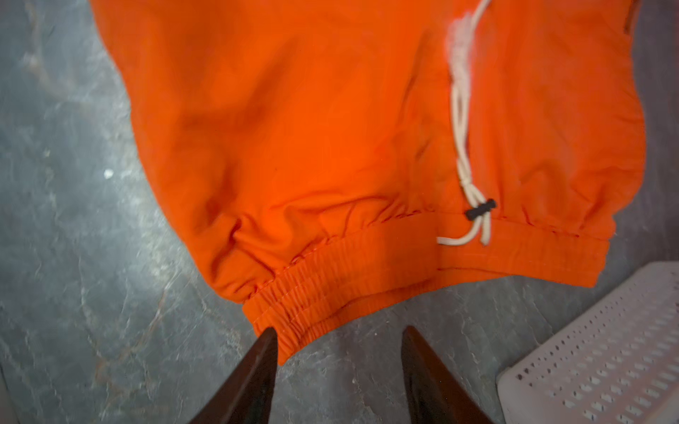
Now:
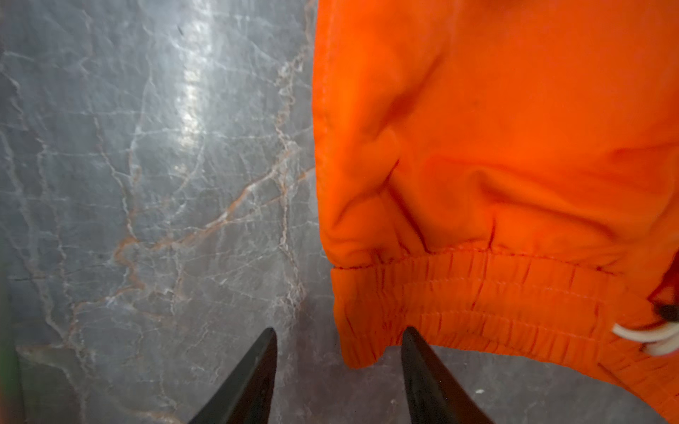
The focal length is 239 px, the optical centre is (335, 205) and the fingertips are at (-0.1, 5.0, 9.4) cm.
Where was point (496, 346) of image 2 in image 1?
[386, 296]
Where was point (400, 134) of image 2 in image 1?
[231, 212]
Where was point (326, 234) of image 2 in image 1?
[213, 287]
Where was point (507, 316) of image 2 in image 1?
[366, 274]
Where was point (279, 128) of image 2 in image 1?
[169, 243]
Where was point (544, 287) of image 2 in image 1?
[375, 244]
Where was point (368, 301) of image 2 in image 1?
[271, 314]
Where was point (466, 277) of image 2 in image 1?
[326, 265]
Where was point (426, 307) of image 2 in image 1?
[313, 298]
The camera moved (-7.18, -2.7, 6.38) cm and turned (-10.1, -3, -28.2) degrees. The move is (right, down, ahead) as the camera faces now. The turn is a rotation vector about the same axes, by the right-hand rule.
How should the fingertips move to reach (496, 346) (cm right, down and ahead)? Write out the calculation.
In image 1: (386, 296)
Lens distortion: small
With the camera's turn undone = (386, 296) rotated by (10.1, 3, 28.2) degrees = (358, 268)
Parallax in x = 358 - 496 = -138 px
Pixels from centre = 358 - 335 = 23 px
Depth = (focal length * move right - pixels from centre * move ahead) / parallax = (239 * (-7.18) - 23 * 6.38) / (-138) = (-1716.02 - 146.74) / (-138) = -1862.76 / (-138) = 13.5 cm
Right of the camera: about 9.1 cm
Down from the camera: about 7.4 cm
From the fingertips = (right, down, depth) - fingertips = (9.1, 7.4, 13.5) - (-0.1, 5.0, 9.4) = (9.2, 2.4, 4.1) cm
Between the fingers? no
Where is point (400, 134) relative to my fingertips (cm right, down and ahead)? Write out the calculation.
In image 1: (231, 212)
Lens distortion: small
With the camera's turn undone = (231, 212) rotated by (10.1, 3, 28.2) degrees = (262, 124)
Parallax in x = 262 - 400 = -138 px
Pixels from centre = 262 - 335 = -73 px
Depth = (focal length * move right - pixels from centre * move ahead) / parallax = (239 * (-7.18) - (-73) * 6.38) / (-138) = (-1716.02 - (-465.74)) / (-138) = -1250.28 / (-138) = 9.1 cm
Right of the camera = (x - centre x) * depth / focal length = (400 - 335) * 9.1 / 239 = 2.5 cm
Down from the camera = (y - centre y) * depth / focal length = (134 - 205) * 9.1 / 239 = -2.7 cm
From the fingertips = (right, down, depth) - fingertips = (2.5, -2.7, 9.1) - (-0.1, 5.0, 9.4) = (2.6, -7.7, -0.3) cm
Between the fingers? no
